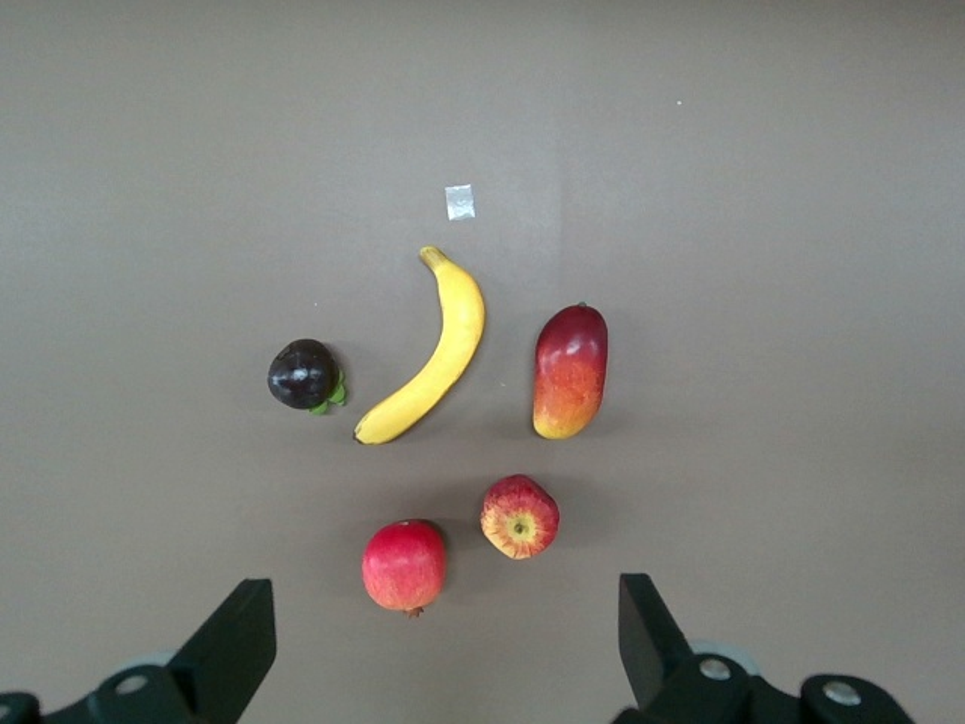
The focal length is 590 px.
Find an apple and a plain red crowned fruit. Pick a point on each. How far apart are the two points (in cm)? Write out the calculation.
Apple: pixel (520, 513), depth ≈ 50.9 cm
Plain red crowned fruit: pixel (403, 558), depth ≈ 51.4 cm
Offset across the image ≈ 11.1 cm
Depth offset = 51.4 - 50.9 = 0.5 cm
Straight-line distance = sqrt(offset across the image^2 + depth offset^2) = sqrt(11.1^2 + 0.5^2) = 11.1 cm
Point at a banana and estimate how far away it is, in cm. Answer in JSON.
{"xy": [410, 403], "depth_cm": 52.2}
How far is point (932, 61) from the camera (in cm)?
51.4
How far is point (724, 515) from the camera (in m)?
0.569
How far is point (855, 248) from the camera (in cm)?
53.5
